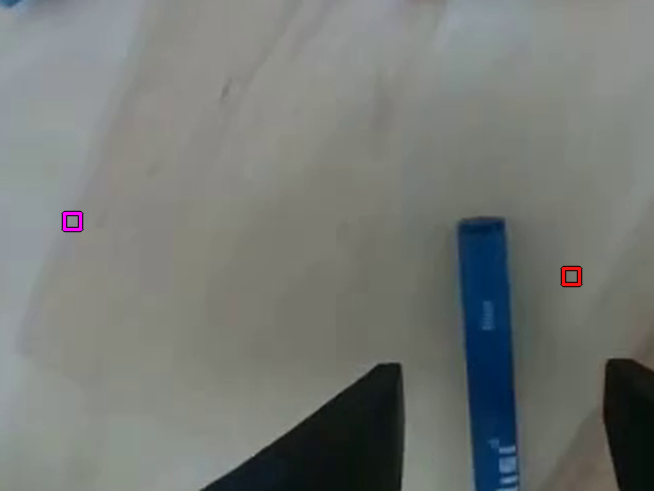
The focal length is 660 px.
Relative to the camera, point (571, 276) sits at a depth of ten centimetres.
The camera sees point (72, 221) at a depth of twelve centimetres.
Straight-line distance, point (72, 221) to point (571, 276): eight centimetres.
